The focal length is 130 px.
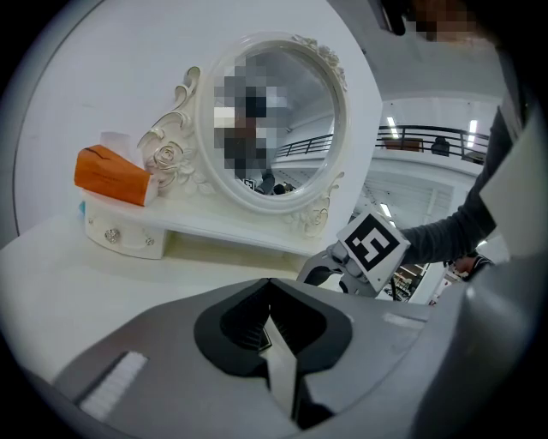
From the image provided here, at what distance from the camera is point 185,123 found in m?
0.227

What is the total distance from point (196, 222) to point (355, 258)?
0.267m

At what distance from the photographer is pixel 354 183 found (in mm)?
621

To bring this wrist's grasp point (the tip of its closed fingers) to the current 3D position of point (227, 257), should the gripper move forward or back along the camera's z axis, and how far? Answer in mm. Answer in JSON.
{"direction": "forward", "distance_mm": 221}

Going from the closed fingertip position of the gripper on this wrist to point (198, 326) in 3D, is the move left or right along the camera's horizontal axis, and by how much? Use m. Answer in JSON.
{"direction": "left", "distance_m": 0.041}

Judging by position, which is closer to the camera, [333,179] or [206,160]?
[206,160]

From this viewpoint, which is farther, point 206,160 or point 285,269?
point 285,269

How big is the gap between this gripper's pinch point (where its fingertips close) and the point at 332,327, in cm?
6.8

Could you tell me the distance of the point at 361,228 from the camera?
14.7 cm

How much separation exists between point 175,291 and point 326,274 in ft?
0.859

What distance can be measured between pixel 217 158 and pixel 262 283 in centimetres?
29.8

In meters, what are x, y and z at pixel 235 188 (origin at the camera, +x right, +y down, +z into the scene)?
(-0.091, -0.080, 0.324)

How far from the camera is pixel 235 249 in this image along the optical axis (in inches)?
15.31

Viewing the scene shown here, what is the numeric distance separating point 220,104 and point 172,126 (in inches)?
5.46

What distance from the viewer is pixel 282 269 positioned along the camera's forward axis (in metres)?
0.398

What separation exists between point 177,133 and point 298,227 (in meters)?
0.472

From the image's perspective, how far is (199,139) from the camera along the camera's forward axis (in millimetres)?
249

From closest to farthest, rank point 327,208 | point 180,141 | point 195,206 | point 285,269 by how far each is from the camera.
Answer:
point 180,141 → point 195,206 → point 285,269 → point 327,208

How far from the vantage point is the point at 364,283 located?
149mm

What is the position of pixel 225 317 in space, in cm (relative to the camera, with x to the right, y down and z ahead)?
(-2.4, 5.1, 5.6)

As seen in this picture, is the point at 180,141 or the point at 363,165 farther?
the point at 363,165

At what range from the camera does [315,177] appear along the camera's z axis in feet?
1.557

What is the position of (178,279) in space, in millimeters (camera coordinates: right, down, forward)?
(-166, 108, 191)

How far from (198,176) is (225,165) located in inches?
2.91

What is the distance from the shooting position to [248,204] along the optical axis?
0.356m

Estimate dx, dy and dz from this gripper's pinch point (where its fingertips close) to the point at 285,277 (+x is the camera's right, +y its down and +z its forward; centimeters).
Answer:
(3.5, 11.8, 25.1)

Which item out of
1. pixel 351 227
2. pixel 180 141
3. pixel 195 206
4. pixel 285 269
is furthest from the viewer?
pixel 285 269
